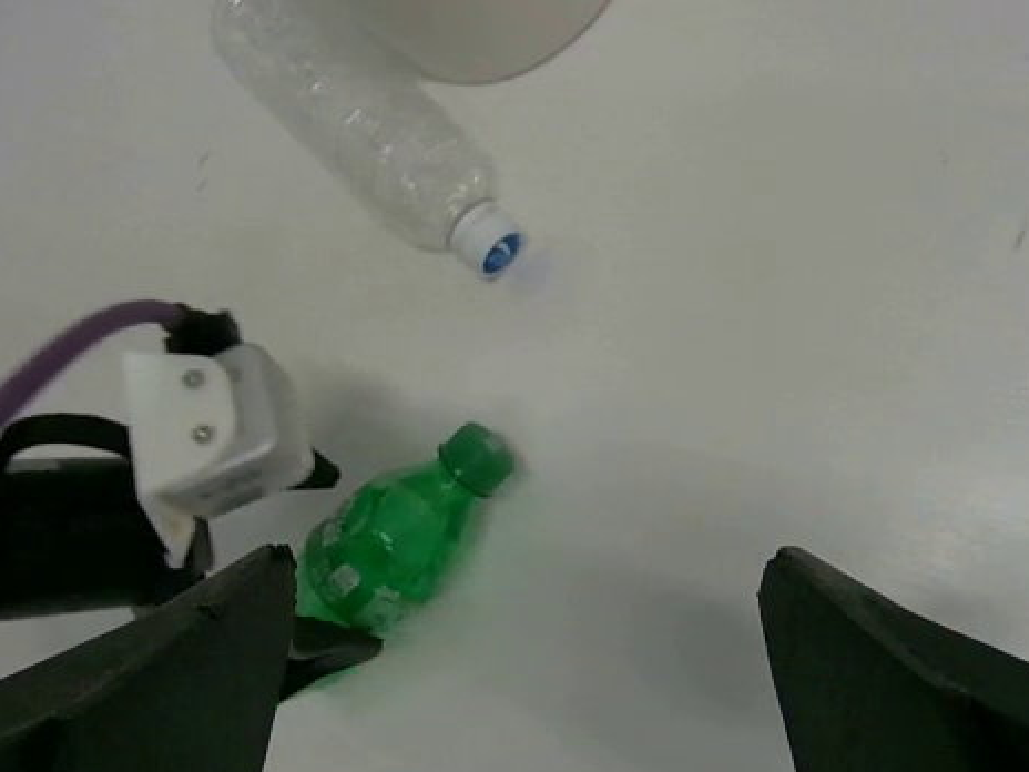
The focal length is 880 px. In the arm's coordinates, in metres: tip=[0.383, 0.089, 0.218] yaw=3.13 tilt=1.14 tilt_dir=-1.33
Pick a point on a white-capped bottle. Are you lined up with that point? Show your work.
White-capped bottle: pixel (318, 72)
Where the gripper would land if it went straight down: (801, 600)
Gap right in the picture ≈ -0.222 m
Gap up in the picture ≈ 0.280 m
Picture right, in the arm's axes = (cos(yaw), sin(yaw)) = (cos(3.13), sin(3.13)) = (-1.000, 0.012)
Picture up, in the arm's axes = (-sin(yaw), cos(yaw)) = (-0.012, -1.000)
Move = gap right · picture right + gap up · picture up = -0.222 · (-1.000, 0.012) + 0.280 · (-0.012, -1.000) = (0.219, -0.283) m
Goal = tip + move = (0.383, 0.089) + (0.219, -0.283) = (0.602, -0.194) m
Distance to move = √(0.219² + (-0.283)²) = 0.358 m
Lined up (within 0.02 m)? 0.358 ≥ 0.02, so no
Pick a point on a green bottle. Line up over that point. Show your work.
Green bottle: pixel (386, 549)
Where the gripper would land if it went straight down: (801, 600)
Gap right in the picture ≈ -0.168 m
Gap up in the picture ≈ 0.025 m
Picture right, in the arm's axes = (cos(yaw), sin(yaw)) = (cos(3.13), sin(3.13)) = (-1.000, 0.012)
Picture up, in the arm's axes = (-sin(yaw), cos(yaw)) = (-0.012, -1.000)
Move = gap right · picture right + gap up · picture up = -0.168 · (-1.000, 0.012) + 0.025 · (-0.012, -1.000) = (0.168, -0.027) m
Goal = tip + move = (0.383, 0.089) + (0.168, -0.027) = (0.551, 0.062) m
Distance to move = √(0.168² + (-0.027)²) = 0.170 m
Lined up before the move (within 0.02 m)? 0.170 ≥ 0.02, so no
